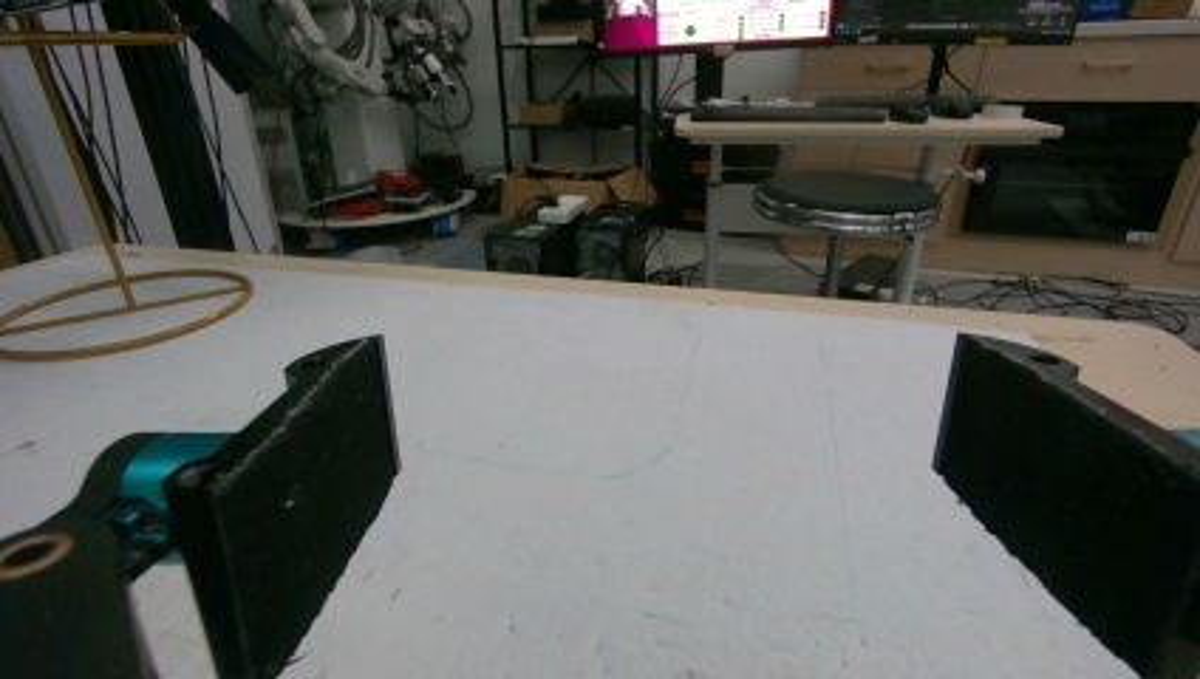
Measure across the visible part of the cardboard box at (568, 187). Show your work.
True size ~ 64.7 cm
Opposite edges: (502, 194), (646, 179)
Size in pixels = sqrt((646 - 502)**2 + (194 - 179)**2) = 145 px
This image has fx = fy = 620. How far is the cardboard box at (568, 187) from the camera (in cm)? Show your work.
Distance from the camera = focal length * true size / size in pixels = 620 * 64.7 / 145 = 276.6 cm
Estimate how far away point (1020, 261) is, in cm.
230.1
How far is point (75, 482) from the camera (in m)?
0.264
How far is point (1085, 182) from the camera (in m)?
2.161
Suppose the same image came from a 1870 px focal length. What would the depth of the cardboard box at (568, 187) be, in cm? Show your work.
Distance from the camera = focal length * true size / size in pixels = 1870 * 64.7 / 145 = 834.4 cm
